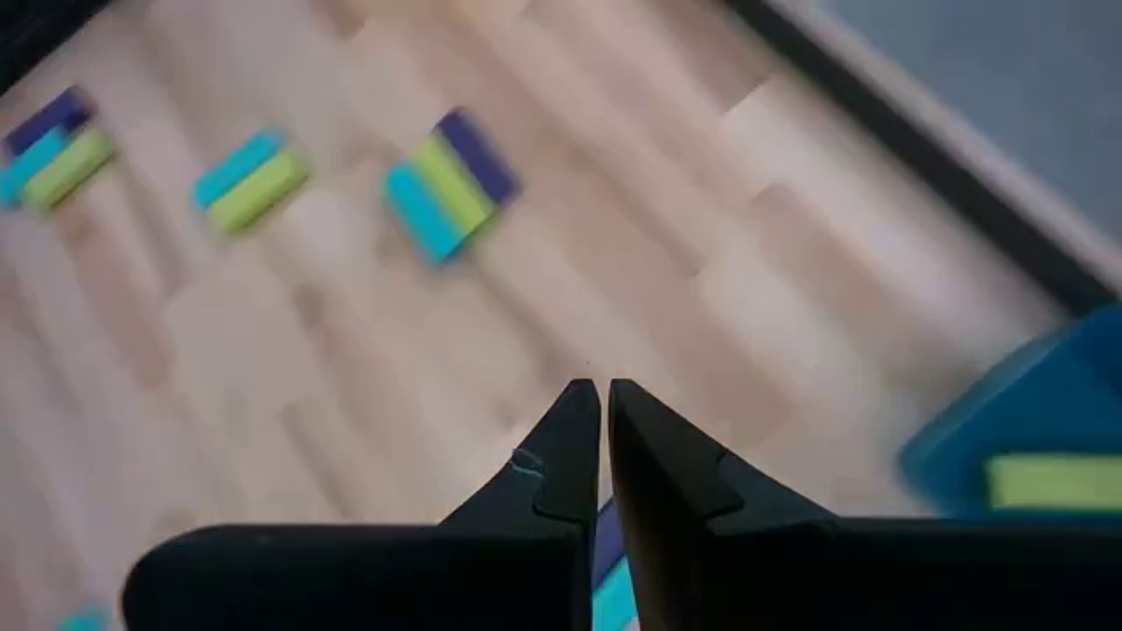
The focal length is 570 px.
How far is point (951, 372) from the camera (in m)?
0.308
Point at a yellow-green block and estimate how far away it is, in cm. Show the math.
Position in the image: (277, 176)
Edges: (214, 227), (300, 160)
Apparent size = sqrt((300 - 214)^2 + (227 - 160)^2) = 109 px
Real size ≈ 8.0 cm
Depth = focal length * real size / apparent size = 570 * 8.0 / 109 = 41.8 cm
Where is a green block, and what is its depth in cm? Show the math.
Position in the image: (1038, 481)
Edges: (1054, 454), (1054, 509)
Apparent size = 509 - 454 = 55 px
Real size ≈ 2.6 cm
Depth = focal length * real size / apparent size = 570 * 2.6 / 55 = 26.9 cm
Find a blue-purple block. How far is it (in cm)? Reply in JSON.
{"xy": [493, 174], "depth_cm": 37.4}
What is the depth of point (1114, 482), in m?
0.271
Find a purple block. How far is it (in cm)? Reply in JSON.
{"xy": [63, 113], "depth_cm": 47.8}
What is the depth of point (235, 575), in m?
0.034
